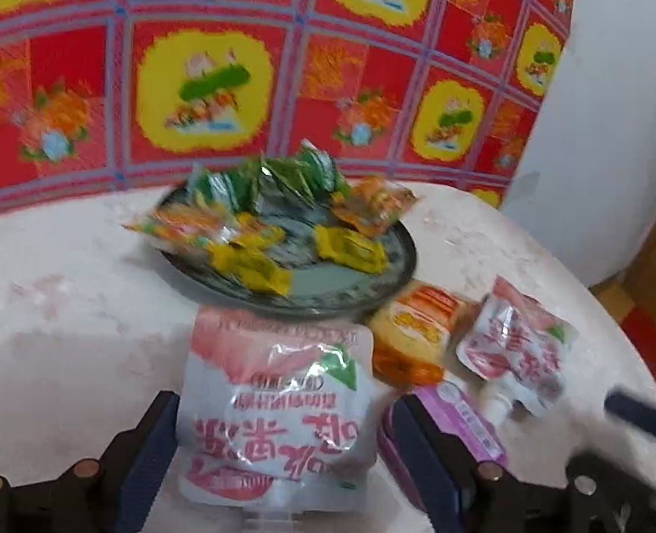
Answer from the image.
- Work out how far the purple packet at x=468, y=423 is from the pale marbled worktop at x=10, y=348.
- In the real scene, the purple packet at x=468, y=423 and the pale marbled worktop at x=10, y=348 are separated by 22.3cm, point to point.
- Depth of the purple packet at x=468, y=423 from the viewer?
- From where the picture was taken, the purple packet at x=468, y=423 is about 13.8cm away.
- How far back from the lens is the orange snack packet at x=410, y=334?
- Seen from the camera, the orange snack packet at x=410, y=334 lies at a depth of 16.6cm.
- Is the spot at pixel x=393, y=365 located more distant from the camera compared to the dark round plate at x=359, y=296? Return a boolean.
- False
